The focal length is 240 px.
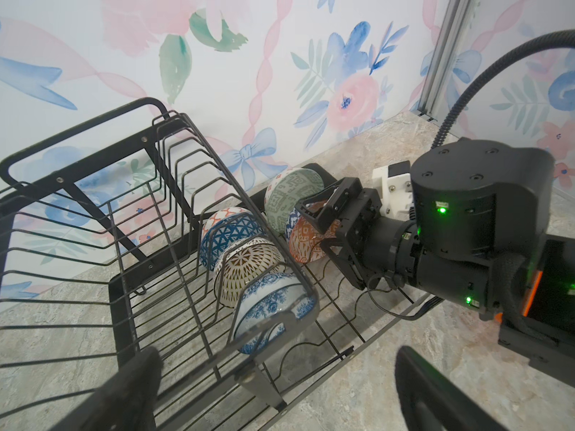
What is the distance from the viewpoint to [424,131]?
1.964ft

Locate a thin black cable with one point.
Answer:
(386, 313)

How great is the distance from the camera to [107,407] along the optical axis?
6.2 centimetres

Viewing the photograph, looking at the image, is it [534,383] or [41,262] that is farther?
[41,262]

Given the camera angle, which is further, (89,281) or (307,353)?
(89,281)

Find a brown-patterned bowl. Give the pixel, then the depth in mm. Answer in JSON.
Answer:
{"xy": [248, 261], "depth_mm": 339}

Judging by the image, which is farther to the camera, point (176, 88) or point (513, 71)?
point (513, 71)

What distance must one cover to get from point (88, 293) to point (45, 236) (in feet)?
0.390

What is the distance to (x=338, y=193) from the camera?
25.4 cm

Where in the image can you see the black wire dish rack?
[88,231]

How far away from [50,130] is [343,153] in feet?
1.752

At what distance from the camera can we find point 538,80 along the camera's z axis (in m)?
0.479

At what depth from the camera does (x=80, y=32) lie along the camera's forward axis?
29.4cm

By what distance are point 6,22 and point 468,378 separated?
0.671 meters

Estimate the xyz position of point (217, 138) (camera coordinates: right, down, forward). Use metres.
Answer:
(-0.136, -0.138, 0.464)

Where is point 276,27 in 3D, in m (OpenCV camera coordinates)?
(-0.019, -0.286, 0.400)

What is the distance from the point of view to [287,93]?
479mm

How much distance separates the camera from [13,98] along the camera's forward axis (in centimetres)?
29.7

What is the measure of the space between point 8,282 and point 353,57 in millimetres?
781

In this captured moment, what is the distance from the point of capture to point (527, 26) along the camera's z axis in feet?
1.523
